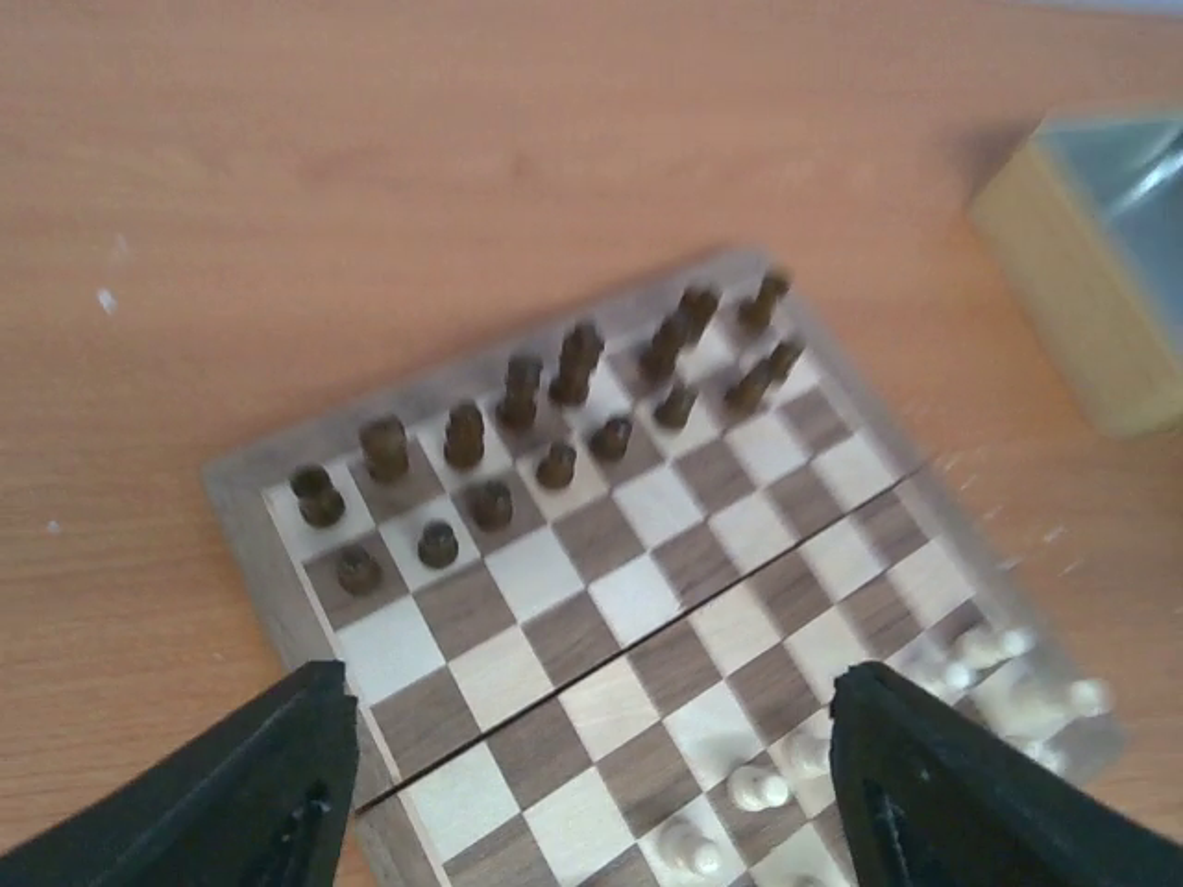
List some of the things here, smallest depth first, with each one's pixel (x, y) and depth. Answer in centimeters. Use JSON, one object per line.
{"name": "dark brown chess piece", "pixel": [359, 571], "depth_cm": 25.4}
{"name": "white chess piece", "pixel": [681, 845], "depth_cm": 25.5}
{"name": "dark brown chess piece", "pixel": [320, 503], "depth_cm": 26.1}
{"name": "dark brown chess piece", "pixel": [437, 544], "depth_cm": 26.2}
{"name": "dark brown chess piece", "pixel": [383, 440], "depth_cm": 26.2}
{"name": "white chess piece", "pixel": [749, 788], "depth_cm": 26.7}
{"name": "dark brown chess piece", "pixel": [492, 499], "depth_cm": 27.2}
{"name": "white chess piece", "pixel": [806, 754], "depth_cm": 27.7}
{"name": "wooden chessboard", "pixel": [561, 642], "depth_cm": 27.8}
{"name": "dark brown chess piece", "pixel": [464, 446], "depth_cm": 28.2}
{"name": "dark brown chess piece", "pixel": [555, 470], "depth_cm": 28.9}
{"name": "dark brown chess piece", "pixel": [610, 440], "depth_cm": 29.7}
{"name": "white chess piece", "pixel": [982, 647], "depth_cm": 29.8}
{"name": "dark brown chess piece", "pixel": [516, 409], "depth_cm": 29.9}
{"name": "dark brown chess piece", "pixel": [673, 413], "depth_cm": 31.2}
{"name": "dark brown chess piece", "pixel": [697, 305], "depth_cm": 31.3}
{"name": "dark brown chess piece", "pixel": [658, 359], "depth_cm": 32.2}
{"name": "dark brown chess piece", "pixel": [745, 394], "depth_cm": 32.3}
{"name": "dark brown chess piece", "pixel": [782, 357], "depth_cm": 32.7}
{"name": "dark brown chess piece", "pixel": [756, 313], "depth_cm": 34.7}

